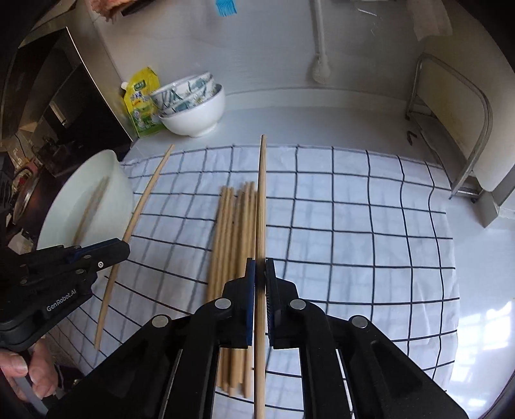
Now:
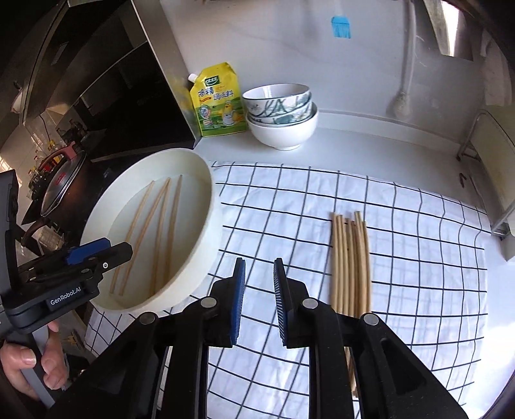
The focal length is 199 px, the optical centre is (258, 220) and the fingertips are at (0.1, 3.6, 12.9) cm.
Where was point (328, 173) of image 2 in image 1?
[223, 149]
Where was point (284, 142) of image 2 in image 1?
[190, 129]
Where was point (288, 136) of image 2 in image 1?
[191, 122]
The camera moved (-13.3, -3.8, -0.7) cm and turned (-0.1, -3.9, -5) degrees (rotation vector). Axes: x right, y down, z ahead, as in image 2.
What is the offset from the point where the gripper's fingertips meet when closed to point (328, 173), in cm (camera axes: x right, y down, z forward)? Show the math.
In image 1: (223, 149)
Lens distortion: too large to triangulate
Estimated depth ~ 29.1 cm
Right of the camera ~ 11.0 cm
Down from the camera ~ -7.2 cm
Offset = (right, down, depth) - fingertips = (11.0, -7.2, 29.1) - (0.1, 3.6, 12.9) = (10.9, -10.8, 16.2) cm
Would closing now pinch that exact spot? no
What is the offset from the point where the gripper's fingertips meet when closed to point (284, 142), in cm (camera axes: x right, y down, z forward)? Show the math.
In image 1: (190, 129)
Lens distortion: too large to triangulate
Estimated depth ~ 33.1 cm
Right of the camera ~ 4.5 cm
Down from the camera ~ -13.7 cm
Offset = (right, down, depth) - fingertips = (4.5, -13.7, 33.1) - (0.1, 3.6, 12.9) = (4.4, -17.3, 20.2) cm
Would closing now pinch that exact spot? no
